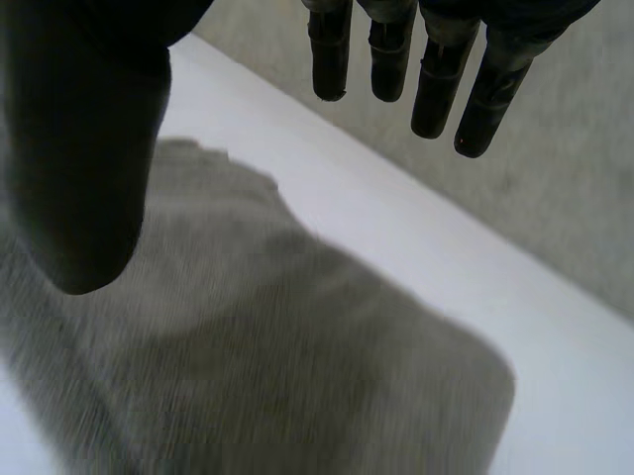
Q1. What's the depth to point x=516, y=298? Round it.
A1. roughly 47 cm

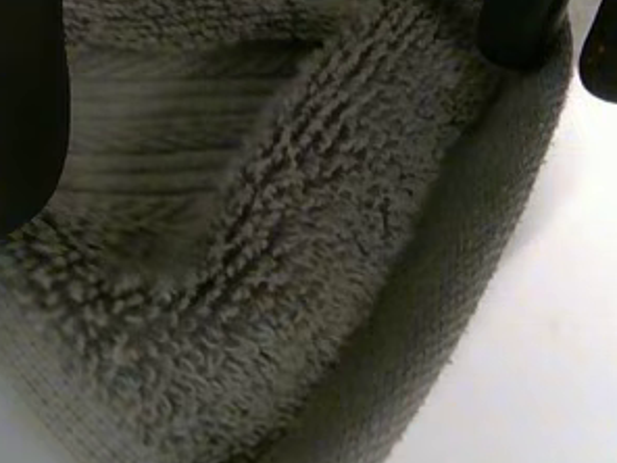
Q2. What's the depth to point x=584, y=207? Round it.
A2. roughly 27 cm

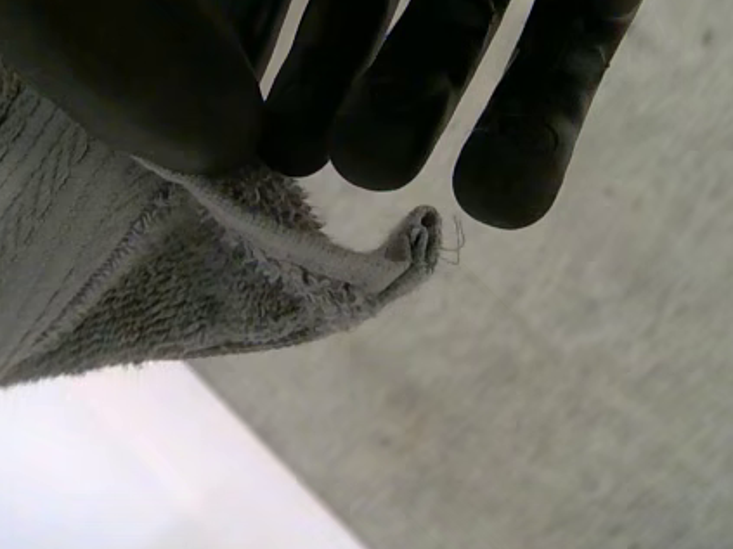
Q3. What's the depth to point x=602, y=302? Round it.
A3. roughly 67 cm

